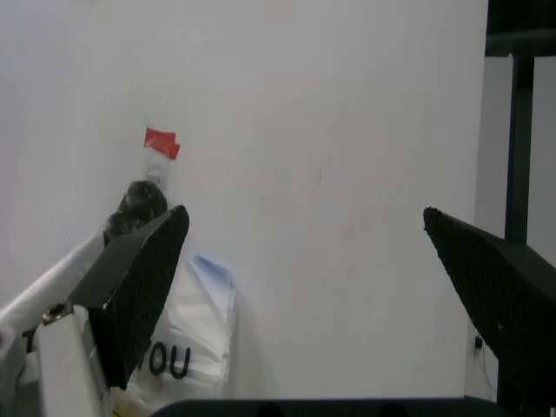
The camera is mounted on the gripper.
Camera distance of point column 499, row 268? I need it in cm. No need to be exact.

8 cm.

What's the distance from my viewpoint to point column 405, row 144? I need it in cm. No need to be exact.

46 cm.

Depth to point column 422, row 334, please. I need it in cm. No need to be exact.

42 cm.

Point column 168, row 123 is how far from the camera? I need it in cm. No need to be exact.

47 cm.

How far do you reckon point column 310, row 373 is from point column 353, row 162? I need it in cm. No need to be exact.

25 cm.

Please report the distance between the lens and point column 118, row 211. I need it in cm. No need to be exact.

41 cm.

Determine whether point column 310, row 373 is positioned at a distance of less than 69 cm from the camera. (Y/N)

Y.

